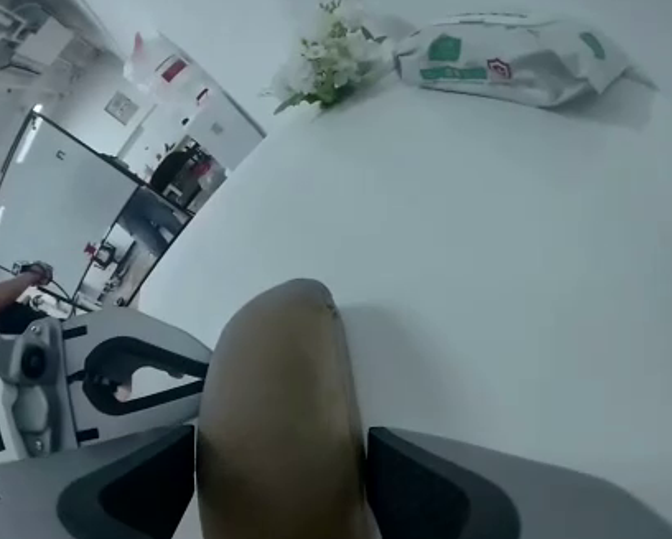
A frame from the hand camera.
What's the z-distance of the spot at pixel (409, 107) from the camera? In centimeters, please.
Somewhere near 23.7 cm.
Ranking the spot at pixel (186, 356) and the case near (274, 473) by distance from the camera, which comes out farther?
The spot at pixel (186, 356) is further away.
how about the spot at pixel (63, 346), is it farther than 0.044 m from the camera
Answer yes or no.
Yes.
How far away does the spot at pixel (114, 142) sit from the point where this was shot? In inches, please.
Maybe 125.0 in.
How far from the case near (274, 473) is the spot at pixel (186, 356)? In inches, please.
That's roughly 3.5 in.
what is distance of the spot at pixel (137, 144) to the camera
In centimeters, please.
The depth is 324.4 cm.
